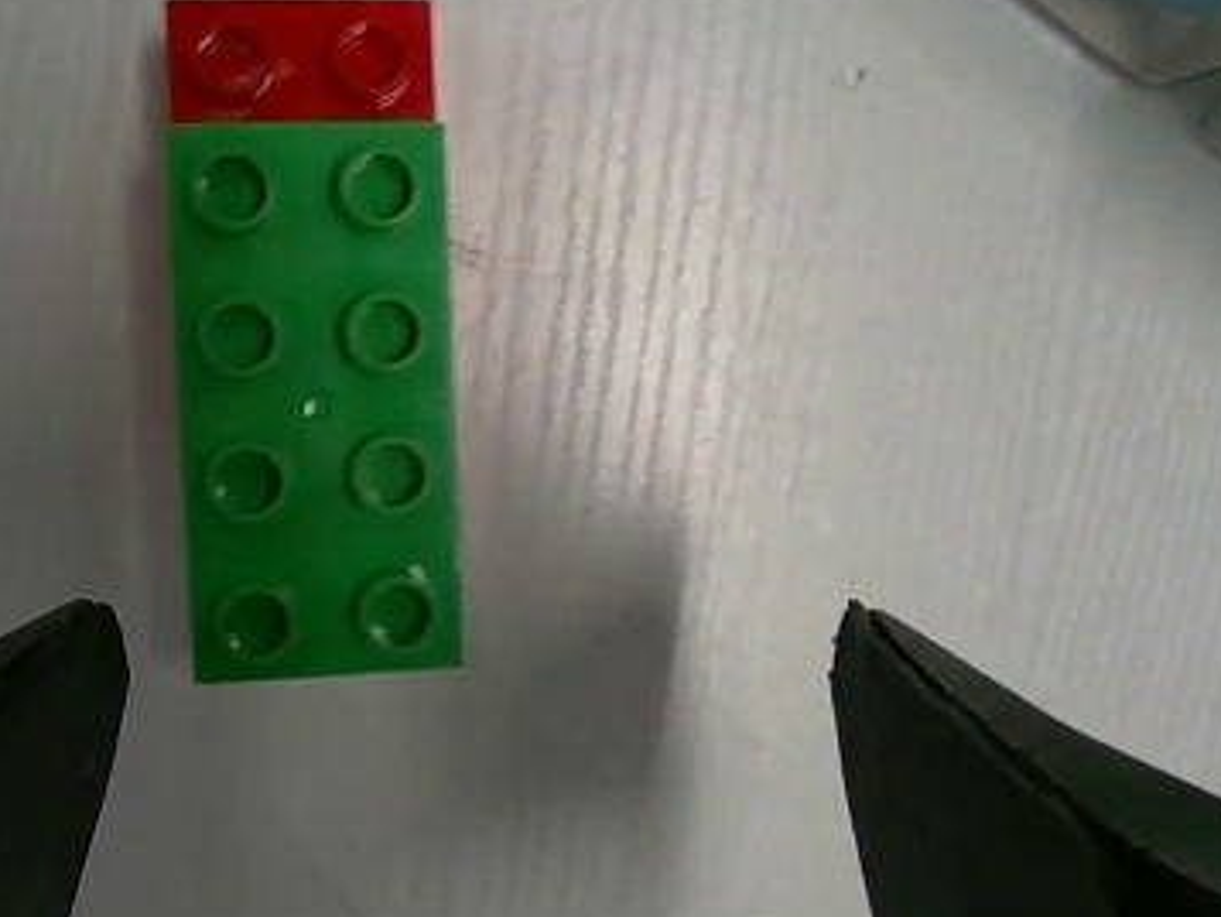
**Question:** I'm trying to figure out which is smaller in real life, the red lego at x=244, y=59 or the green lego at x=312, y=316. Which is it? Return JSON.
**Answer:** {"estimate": "red lego"}

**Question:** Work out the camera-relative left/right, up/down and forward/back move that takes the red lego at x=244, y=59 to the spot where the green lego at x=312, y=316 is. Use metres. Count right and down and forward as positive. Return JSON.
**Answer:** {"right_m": 0.009, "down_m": 0.030, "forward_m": -0.003}

